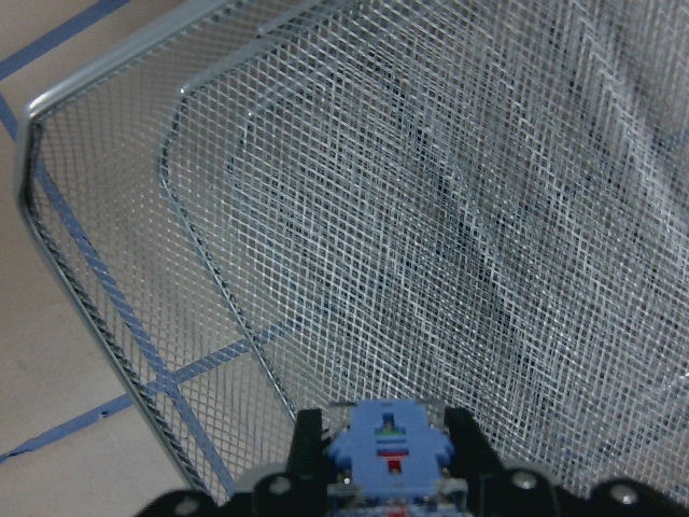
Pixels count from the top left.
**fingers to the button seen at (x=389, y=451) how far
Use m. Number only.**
0.029

